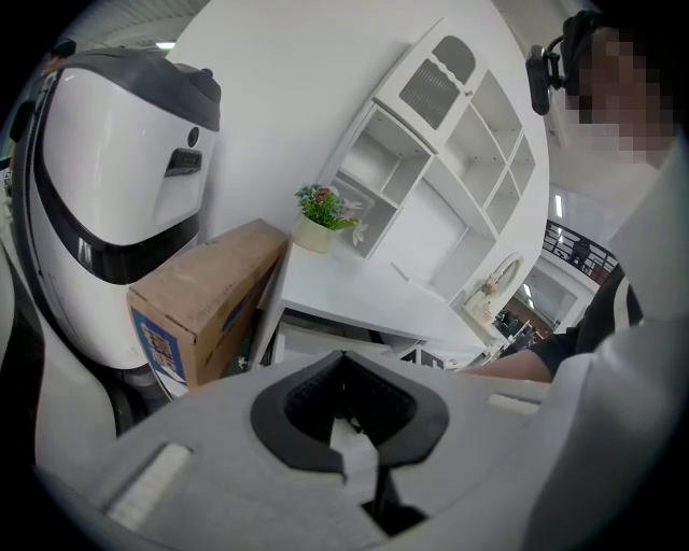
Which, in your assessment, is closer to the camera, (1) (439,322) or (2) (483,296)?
(1) (439,322)

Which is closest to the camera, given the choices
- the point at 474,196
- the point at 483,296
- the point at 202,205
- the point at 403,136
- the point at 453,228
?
the point at 403,136

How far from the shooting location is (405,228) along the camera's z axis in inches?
35.17

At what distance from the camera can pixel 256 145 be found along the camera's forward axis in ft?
1.759

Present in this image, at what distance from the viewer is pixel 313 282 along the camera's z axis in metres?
0.337

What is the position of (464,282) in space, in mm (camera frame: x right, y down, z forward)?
(765, 59, 909)

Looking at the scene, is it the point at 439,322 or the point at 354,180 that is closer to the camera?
the point at 354,180

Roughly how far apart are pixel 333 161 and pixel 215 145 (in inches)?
22.10

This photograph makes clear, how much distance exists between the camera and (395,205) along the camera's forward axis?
0.564 m

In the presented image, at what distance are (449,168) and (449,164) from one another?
1.099 ft

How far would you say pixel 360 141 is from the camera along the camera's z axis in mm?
621

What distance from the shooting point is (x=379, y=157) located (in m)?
0.674

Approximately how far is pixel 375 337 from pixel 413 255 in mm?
647

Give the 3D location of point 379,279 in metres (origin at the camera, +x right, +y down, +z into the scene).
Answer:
(0.125, 0.022, 0.594)

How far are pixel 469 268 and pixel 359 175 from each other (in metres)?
0.878

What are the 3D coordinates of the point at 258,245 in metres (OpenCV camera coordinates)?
(-0.280, -0.089, 0.485)

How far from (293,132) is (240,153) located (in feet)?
0.803

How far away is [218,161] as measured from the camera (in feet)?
1.708

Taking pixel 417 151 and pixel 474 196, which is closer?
pixel 417 151

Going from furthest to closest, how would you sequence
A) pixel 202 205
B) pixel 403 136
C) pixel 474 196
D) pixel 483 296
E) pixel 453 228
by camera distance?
pixel 483 296, pixel 453 228, pixel 474 196, pixel 202 205, pixel 403 136

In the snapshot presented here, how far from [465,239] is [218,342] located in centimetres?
136.9

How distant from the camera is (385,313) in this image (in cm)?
39.9

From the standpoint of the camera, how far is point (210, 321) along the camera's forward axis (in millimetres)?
219
